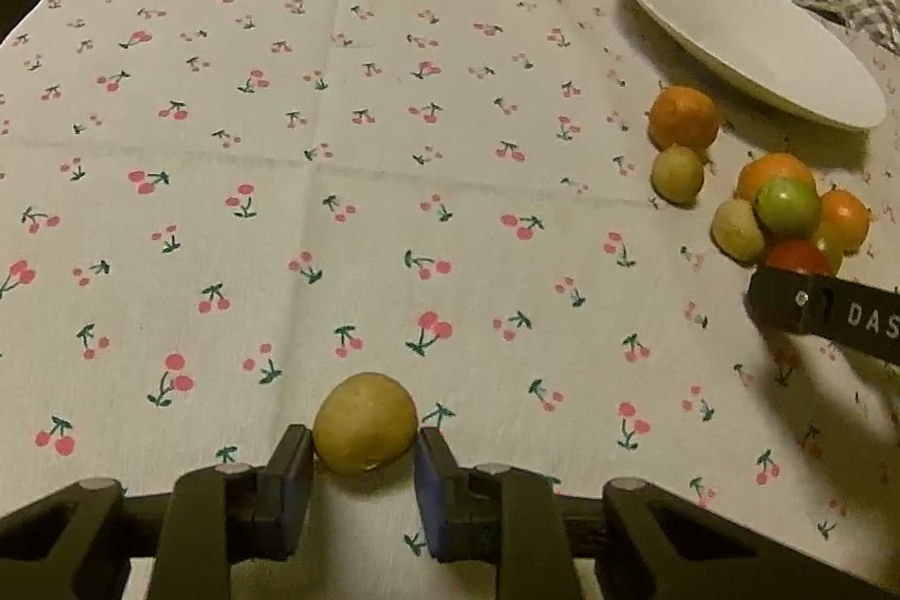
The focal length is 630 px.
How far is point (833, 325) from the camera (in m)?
0.157
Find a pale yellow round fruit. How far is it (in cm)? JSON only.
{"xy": [365, 424], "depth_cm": 14.8}
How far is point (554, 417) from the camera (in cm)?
19.4
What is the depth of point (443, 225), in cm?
24.0
